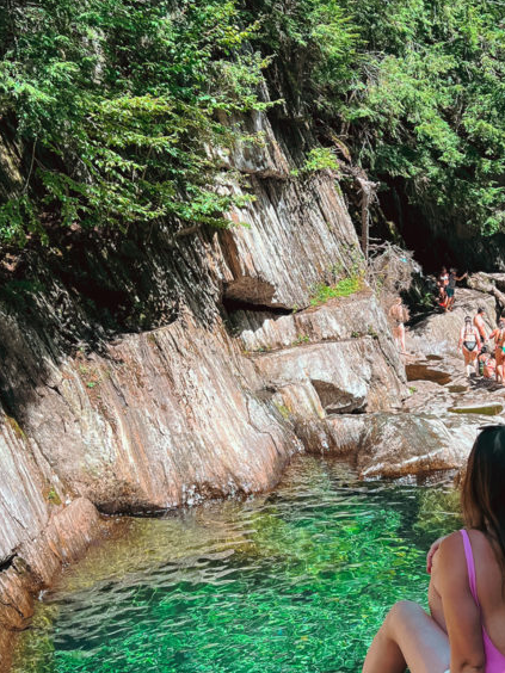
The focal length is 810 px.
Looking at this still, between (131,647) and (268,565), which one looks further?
(268,565)

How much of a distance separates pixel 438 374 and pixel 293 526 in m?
9.67

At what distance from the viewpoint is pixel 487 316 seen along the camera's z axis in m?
22.9

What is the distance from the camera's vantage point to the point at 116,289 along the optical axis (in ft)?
37.3

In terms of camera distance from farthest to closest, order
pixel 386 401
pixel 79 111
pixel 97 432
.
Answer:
pixel 386 401 > pixel 97 432 > pixel 79 111

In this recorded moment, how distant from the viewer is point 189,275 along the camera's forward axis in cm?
1304

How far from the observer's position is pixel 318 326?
15.4 metres

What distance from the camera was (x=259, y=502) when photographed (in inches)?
419

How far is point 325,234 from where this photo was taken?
17498 mm

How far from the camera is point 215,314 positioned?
13.6 metres

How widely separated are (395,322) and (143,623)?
13.7m

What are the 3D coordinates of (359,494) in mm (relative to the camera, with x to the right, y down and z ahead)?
(1408, 2061, 10995)

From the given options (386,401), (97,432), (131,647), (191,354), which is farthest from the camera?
(386,401)

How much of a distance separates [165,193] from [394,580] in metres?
5.46

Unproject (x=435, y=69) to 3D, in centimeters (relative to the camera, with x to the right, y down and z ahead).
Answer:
(465, -680, 2031)

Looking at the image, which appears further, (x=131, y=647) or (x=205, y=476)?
(x=205, y=476)

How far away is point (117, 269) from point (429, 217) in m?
18.4

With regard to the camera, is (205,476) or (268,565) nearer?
(268,565)

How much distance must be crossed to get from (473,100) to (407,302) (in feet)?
20.7

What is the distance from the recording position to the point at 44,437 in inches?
357

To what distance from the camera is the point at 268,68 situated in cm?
1610

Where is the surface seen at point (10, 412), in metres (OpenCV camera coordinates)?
(-2.58, 0.80, 8.67)

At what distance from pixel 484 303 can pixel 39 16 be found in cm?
1865
